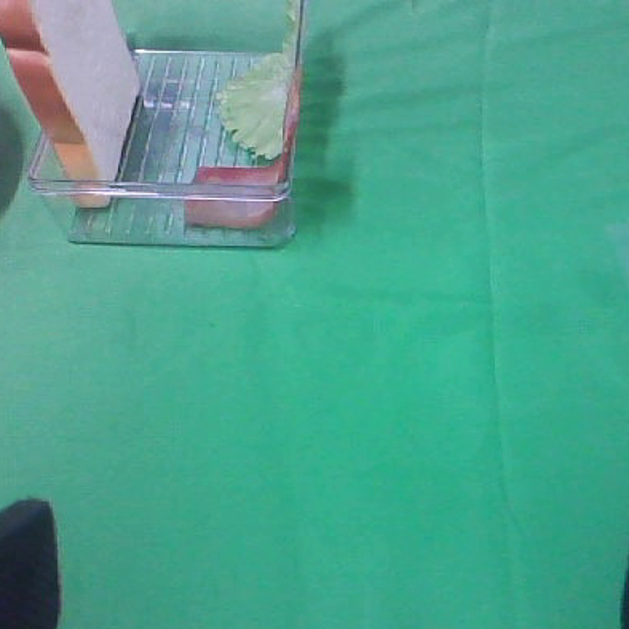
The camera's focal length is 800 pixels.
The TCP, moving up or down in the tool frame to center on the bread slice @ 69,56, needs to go 0.068m up.
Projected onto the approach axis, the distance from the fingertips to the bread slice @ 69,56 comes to 0.326m.
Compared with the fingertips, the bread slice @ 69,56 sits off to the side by 0.131m to the left.
